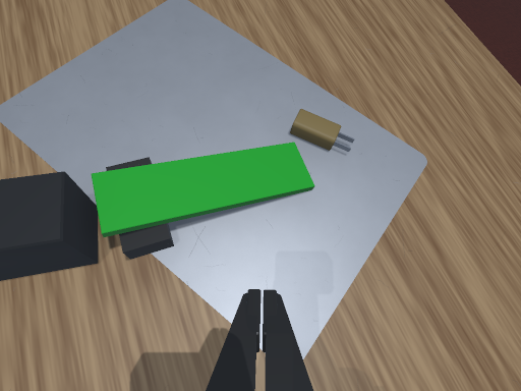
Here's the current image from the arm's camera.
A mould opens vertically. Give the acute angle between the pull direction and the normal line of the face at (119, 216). approx. 9 deg
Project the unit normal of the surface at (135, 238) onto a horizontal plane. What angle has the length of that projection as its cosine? approx. 90 deg
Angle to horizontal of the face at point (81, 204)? approx. 90 deg
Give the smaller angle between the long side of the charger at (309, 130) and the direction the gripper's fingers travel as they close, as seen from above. approx. 23 deg
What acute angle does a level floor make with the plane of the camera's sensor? approx. 25 deg
